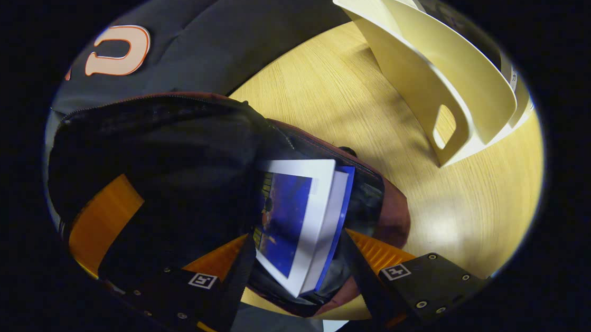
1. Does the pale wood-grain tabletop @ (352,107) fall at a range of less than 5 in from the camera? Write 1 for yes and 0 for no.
0
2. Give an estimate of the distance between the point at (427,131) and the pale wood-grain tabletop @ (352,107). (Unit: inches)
~5.4 in.
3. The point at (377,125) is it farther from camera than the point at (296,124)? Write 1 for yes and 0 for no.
0
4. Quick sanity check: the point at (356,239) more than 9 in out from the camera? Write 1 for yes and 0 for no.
0
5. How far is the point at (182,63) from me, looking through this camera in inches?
~12.3 in.
